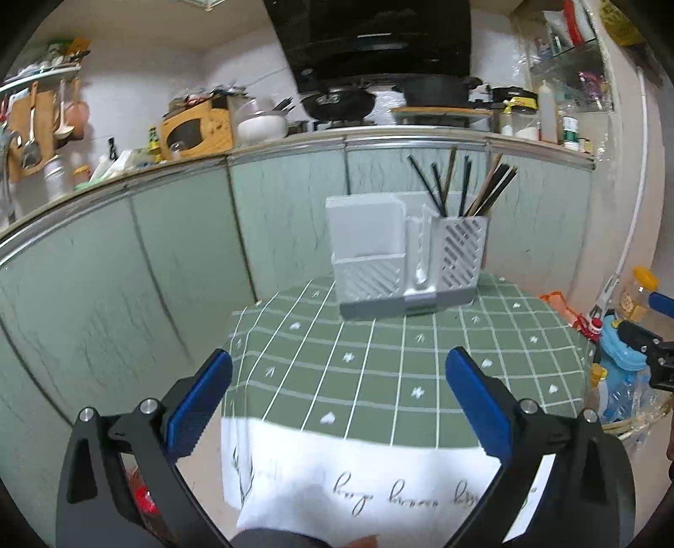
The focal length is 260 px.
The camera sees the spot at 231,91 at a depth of 88cm.
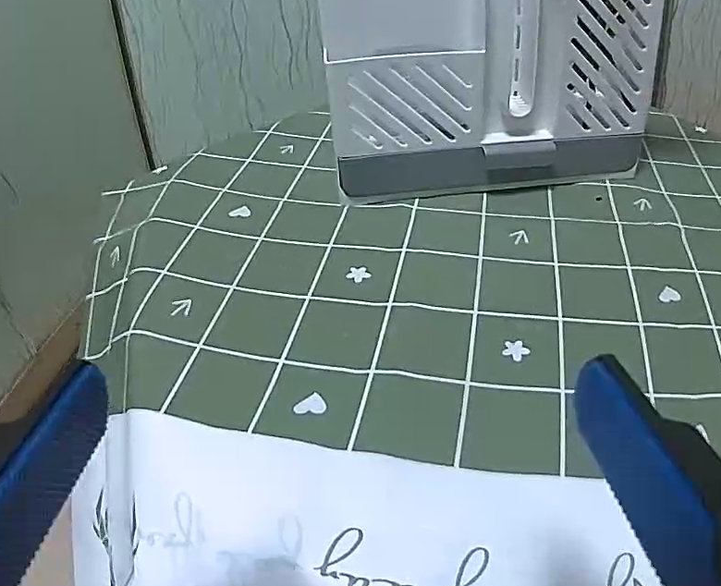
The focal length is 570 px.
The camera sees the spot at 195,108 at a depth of 94cm.
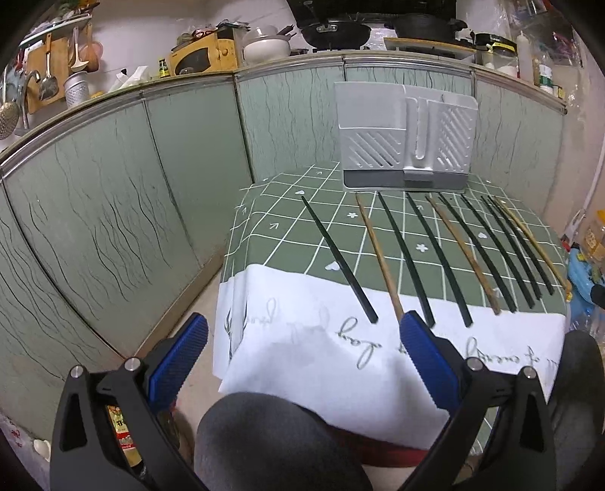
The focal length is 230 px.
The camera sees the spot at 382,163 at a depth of 34cm.
